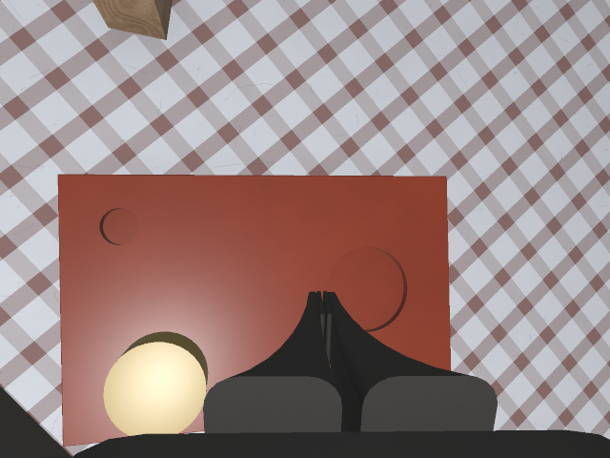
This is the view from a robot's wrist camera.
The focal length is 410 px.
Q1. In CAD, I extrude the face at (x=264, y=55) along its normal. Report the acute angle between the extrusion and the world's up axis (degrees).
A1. 0°.

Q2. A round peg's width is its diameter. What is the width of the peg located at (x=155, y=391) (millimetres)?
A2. 46mm.

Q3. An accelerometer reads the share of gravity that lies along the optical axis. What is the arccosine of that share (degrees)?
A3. 11°.

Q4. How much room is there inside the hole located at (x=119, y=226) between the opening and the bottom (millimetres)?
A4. 6mm.

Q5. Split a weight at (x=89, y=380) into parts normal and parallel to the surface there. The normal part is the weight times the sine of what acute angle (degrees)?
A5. 90°.

